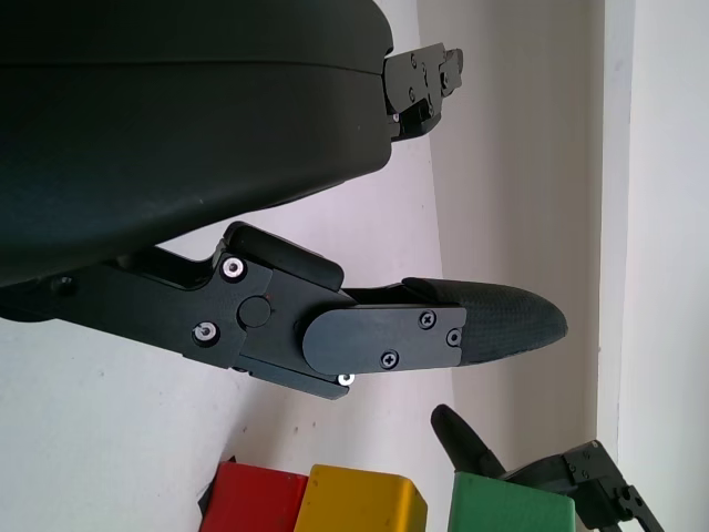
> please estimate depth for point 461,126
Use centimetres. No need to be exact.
Close to 58 centimetres.
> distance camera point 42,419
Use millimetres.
It's about 142 millimetres away.
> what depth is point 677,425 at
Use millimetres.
Depth: 675 millimetres.
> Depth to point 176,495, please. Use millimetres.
188 millimetres or so.
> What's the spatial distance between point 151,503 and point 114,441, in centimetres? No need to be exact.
Somewhere around 3 centimetres.
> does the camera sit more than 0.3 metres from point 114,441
No
